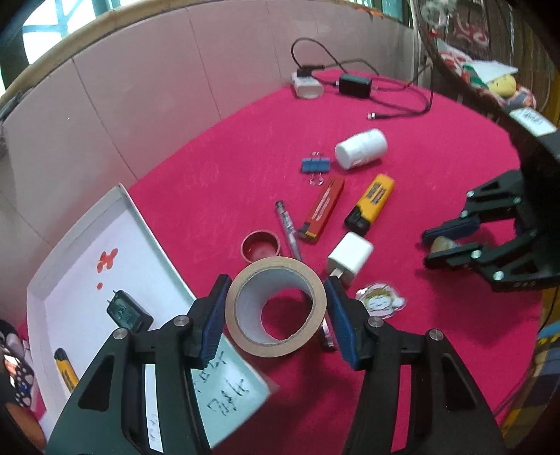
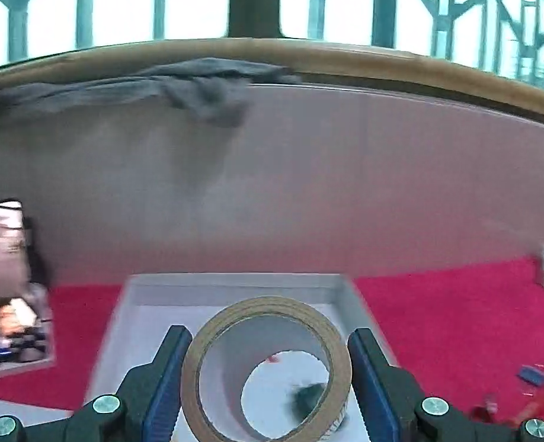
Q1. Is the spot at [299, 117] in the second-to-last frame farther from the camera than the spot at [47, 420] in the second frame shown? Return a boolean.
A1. True

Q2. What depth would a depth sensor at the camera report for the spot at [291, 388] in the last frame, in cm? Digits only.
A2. 31

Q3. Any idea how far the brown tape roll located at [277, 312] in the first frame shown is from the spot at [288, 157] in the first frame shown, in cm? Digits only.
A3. 19

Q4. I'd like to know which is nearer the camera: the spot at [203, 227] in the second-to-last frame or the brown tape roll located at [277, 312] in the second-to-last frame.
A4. brown tape roll located at [277, 312] in the second-to-last frame

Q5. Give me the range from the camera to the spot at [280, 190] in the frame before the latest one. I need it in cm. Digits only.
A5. 23

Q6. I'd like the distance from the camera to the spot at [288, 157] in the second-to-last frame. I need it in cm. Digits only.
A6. 27

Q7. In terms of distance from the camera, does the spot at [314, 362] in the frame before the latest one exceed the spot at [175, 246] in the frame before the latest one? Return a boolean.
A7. False

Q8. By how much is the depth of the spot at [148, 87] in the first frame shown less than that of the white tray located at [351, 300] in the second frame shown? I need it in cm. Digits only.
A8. 16

